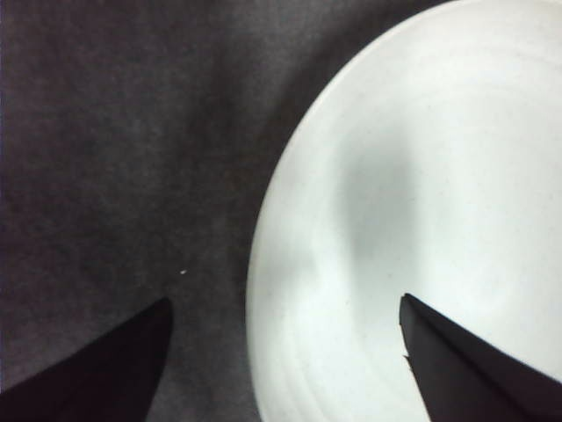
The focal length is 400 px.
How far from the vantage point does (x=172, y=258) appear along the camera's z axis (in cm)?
13.5

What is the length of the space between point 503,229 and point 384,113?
70 millimetres

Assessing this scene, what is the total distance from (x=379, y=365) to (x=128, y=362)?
0.093 m

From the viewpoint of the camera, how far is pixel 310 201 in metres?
0.132

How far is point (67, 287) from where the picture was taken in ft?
0.419

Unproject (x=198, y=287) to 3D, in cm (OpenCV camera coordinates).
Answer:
(-3.0, 2.6, 13.7)

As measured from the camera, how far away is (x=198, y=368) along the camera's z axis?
138 mm

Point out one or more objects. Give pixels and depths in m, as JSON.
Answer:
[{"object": "white plate", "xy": [413, 220], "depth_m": 0.152}]

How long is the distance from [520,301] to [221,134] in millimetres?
136

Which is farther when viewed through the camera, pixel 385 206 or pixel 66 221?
pixel 385 206

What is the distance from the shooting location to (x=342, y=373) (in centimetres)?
14.6

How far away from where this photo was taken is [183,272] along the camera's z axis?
13.6 centimetres

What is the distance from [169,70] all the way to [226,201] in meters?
0.047

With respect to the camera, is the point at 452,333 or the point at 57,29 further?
the point at 57,29

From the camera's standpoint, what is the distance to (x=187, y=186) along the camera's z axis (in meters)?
0.135

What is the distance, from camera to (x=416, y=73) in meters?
0.139

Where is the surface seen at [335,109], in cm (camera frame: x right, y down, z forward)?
(1.5, -3.2, 12.4)

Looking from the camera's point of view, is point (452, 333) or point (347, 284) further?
point (347, 284)
